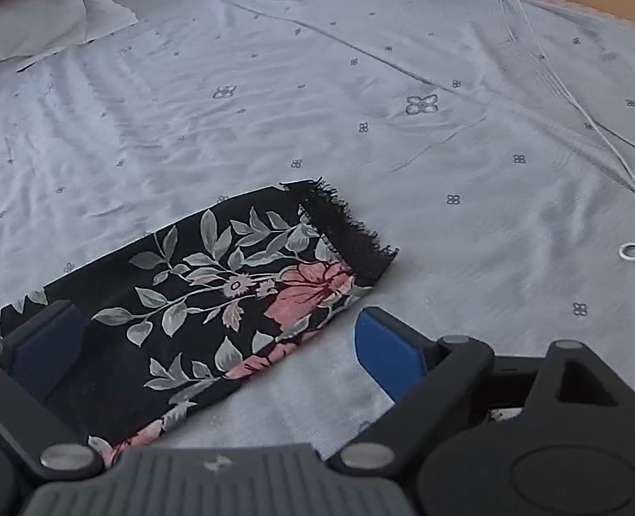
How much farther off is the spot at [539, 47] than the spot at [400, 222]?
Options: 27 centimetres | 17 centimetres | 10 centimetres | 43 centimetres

17 centimetres

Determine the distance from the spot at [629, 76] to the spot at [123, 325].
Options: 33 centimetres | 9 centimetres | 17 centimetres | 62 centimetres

62 centimetres

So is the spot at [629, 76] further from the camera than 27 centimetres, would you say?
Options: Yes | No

Yes

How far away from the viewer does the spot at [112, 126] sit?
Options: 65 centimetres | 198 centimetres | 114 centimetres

65 centimetres

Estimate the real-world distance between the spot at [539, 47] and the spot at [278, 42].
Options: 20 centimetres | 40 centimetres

40 centimetres

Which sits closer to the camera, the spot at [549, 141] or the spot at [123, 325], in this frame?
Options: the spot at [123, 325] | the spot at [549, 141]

the spot at [123, 325]

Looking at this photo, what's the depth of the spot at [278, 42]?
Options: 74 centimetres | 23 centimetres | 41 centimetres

74 centimetres

